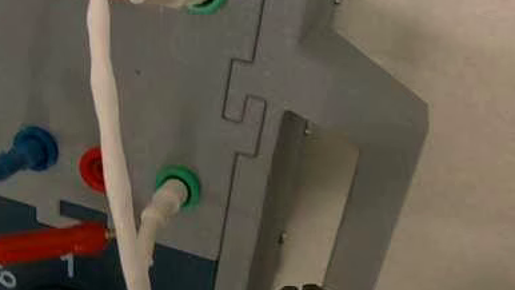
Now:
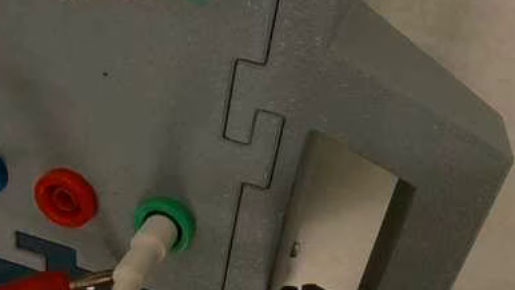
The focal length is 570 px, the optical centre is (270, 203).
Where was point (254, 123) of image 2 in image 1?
[245, 106]
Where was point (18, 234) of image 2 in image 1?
[61, 203]
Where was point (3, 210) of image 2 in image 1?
[52, 182]
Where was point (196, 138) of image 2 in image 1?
[203, 119]
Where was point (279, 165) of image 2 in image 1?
[263, 137]
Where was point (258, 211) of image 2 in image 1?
[248, 175]
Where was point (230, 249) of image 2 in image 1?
[227, 207]
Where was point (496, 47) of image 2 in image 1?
[441, 66]
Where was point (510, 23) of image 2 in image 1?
[450, 47]
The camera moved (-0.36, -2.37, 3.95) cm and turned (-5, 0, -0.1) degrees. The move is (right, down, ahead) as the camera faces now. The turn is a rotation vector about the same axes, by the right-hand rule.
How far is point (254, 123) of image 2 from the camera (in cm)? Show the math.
Match in image 1: (245, 106)
Lens distortion: small
With the camera's turn undone = (245, 106) rotated by (5, 0, 0.1) degrees = (245, 54)
Parallax in y = 54 - 123 = -69 px
Pixels from centre = 54 - 203 = -149 px
Depth = (focal length * move down - pixels from centre * move ahead) / parallax = (570 * (-2.37) - (-149) * 3.95) / (-69) = (-1350.9 - (-588.55)) / (-69) = -762.35 / (-69) = 11.0 cm
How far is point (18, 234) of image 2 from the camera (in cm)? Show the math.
Match in image 1: (61, 203)
Lens distortion: small
With the camera's turn undone = (61, 203) rotated by (5, 0, 0.1) degrees = (60, 153)
Parallax in y = 153 - 234 = -81 px
Pixels from centre = 153 - 203 = -50 px
Depth = (focal length * move down - pixels from centre * move ahead) / parallax = (570 * (-2.37) - (-50) * 3.95) / (-81) = (-1350.9 - (-197.5)) / (-81) = -1153.4 / (-81) = 14.2 cm
